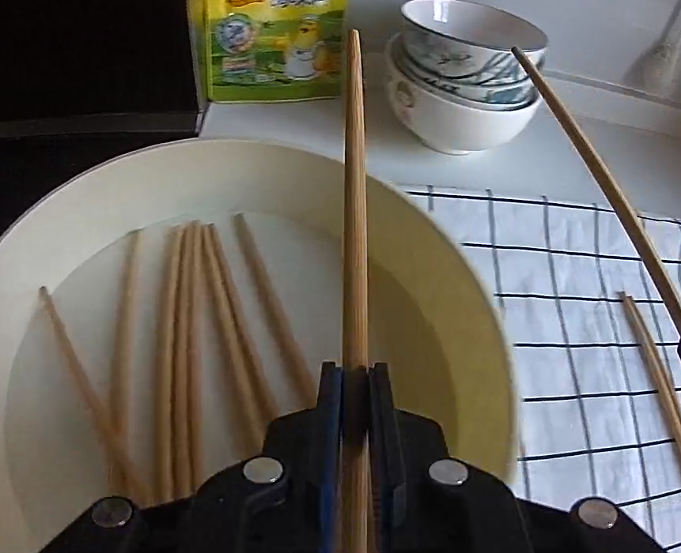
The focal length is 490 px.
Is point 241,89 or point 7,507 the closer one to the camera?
point 7,507

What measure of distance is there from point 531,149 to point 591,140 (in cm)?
8.8

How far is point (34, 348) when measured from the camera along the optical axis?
0.824 feet

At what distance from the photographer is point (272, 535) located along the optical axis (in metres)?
0.071

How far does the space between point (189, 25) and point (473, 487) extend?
1.226 ft

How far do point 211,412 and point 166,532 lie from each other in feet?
0.593

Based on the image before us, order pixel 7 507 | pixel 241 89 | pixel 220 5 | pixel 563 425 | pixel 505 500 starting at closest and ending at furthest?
pixel 505 500 → pixel 7 507 → pixel 563 425 → pixel 220 5 → pixel 241 89

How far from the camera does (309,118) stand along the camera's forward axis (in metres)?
0.425

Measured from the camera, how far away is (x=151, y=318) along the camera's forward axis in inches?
10.71

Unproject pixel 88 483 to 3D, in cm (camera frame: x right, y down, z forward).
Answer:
(-13.3, 11.0, 21.5)

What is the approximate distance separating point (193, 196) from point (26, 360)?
152 mm

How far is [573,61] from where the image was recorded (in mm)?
435

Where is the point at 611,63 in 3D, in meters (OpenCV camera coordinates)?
(0.295, -0.230, 0.430)

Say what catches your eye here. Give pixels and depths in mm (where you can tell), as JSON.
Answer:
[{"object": "yellow pouch", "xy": [275, 12], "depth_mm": 377}, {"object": "wooden chopstick", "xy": [356, 216]}]

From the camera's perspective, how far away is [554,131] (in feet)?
1.488

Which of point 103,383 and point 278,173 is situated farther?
point 278,173

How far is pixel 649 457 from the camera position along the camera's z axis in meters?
0.268

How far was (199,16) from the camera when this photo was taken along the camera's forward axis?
1.156ft
